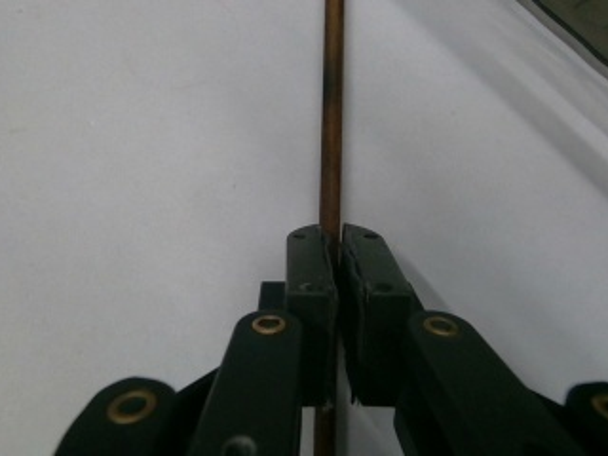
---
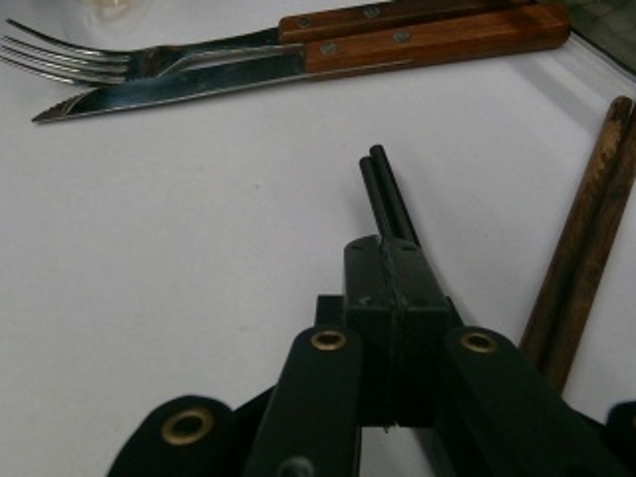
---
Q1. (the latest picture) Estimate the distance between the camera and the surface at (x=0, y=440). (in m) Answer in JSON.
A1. {"estimate_m": 0.11}

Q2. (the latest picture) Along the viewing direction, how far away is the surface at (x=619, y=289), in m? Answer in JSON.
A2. {"estimate_m": 0.11}

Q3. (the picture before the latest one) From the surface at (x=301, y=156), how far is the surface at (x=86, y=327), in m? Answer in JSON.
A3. {"estimate_m": 0.07}

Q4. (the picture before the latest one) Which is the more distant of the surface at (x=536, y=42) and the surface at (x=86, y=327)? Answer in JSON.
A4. {"estimate": "surface at (x=536, y=42)"}

